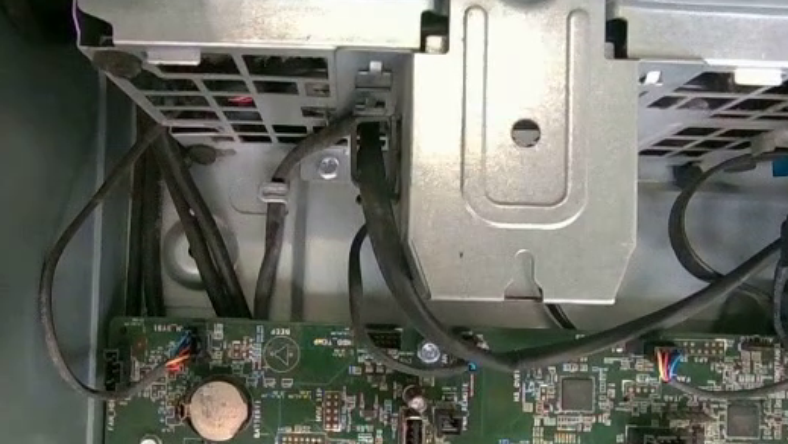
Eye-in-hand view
Calling sorted(objects, key=lambda o: o.y) on pixel coordinates with y pointing down, which is first, the grey drive bracket or the coin battery at pixel [219, 405]?
Answer:
The grey drive bracket.
If the picture were reflected across its vertical centre line, is the grey drive bracket then to the right or left of the coin battery at pixel [219, 405]?
Answer:
Left.
If a background remover erased everything farther away than the nearer of the grey drive bracket and the coin battery at pixel [219, 405], would the grey drive bracket be erased?
Answer:
No.
With left and right reversed by mistake, which of the coin battery at pixel [219, 405] or the grey drive bracket would be picked as 'the one on the right'?
Answer:
The coin battery.
A list sorted from nearest to farthest from the camera puts the grey drive bracket before the coin battery at pixel [219, 405]. Is that order correct or wrong?
Answer:
Correct.
